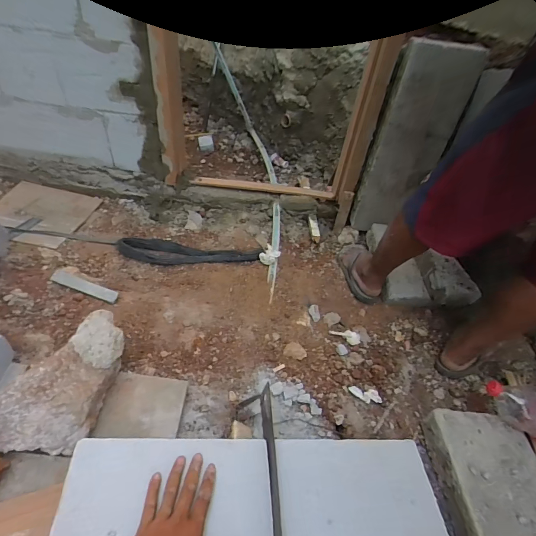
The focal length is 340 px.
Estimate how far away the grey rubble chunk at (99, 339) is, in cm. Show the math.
Endpoints: (74, 350), (112, 313)
Real span ≈ 10.5 cm
Span in the image = √((112 - 74)² + (350 - 313)²) = 53 px
Depth = focal length × real span / span in the image = 340 × 10.5 / 53 = 67.4 cm
